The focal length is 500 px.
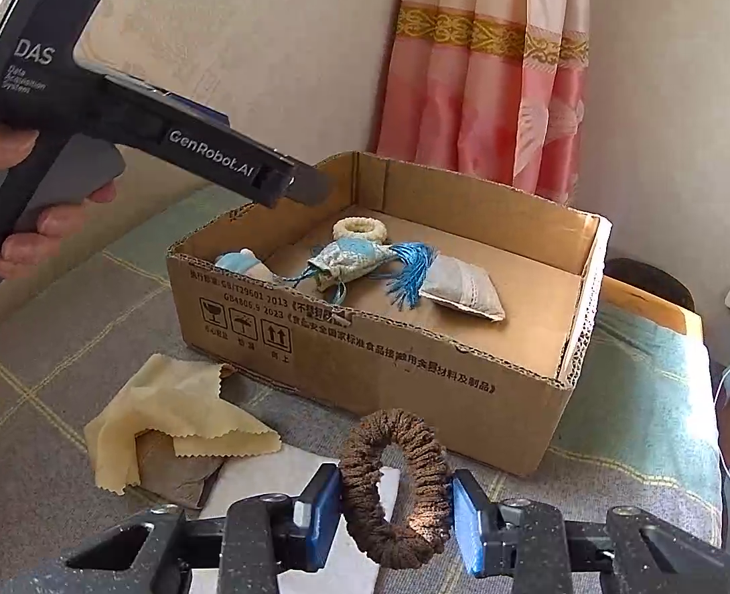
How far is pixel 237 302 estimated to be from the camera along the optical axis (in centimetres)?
28.5

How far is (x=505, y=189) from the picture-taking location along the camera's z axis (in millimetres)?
427

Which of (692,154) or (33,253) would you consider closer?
(33,253)

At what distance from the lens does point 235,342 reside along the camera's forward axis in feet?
1.01

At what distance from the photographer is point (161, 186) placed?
0.52m

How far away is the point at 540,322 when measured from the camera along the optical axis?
1.196 feet

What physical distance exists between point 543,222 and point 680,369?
0.576ft

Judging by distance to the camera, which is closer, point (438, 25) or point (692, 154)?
point (438, 25)

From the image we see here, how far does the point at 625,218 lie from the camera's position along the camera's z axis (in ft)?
3.66

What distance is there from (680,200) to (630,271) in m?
0.22

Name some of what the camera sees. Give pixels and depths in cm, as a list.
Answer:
- box [414,366]: 24.9 cm
- brown scrunchie [397,493]: 24.9 cm
- white sheet [260,475]: 25.2 cm
- yellow cloth [179,413]: 24.8 cm

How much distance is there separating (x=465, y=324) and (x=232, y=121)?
1.339ft

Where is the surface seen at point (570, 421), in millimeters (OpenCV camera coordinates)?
(134, 79, 298)

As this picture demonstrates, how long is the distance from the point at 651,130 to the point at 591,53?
22.9cm

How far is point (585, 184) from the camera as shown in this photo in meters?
1.14

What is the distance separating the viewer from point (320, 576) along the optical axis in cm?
20.7

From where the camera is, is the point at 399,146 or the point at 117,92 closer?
the point at 117,92

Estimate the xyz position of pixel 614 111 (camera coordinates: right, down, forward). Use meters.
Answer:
(0.573, -0.456, 1.017)
